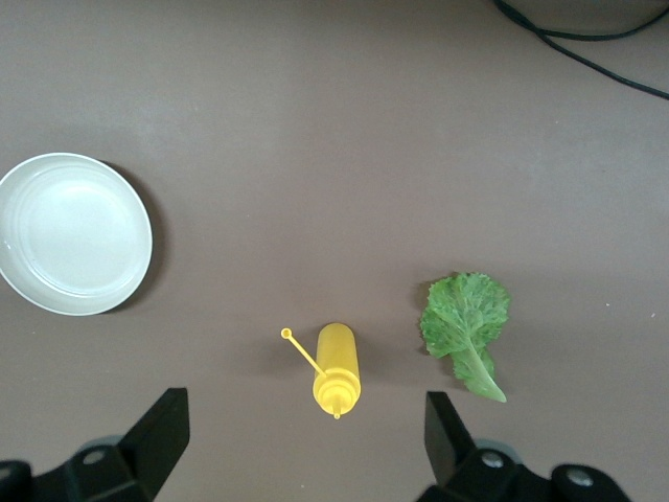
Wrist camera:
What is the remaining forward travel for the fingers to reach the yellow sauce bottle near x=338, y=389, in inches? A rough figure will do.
8 inches
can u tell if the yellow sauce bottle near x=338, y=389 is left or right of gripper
right
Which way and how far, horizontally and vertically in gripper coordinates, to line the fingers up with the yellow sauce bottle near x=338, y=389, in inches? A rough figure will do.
right 1 inch and down 4 inches
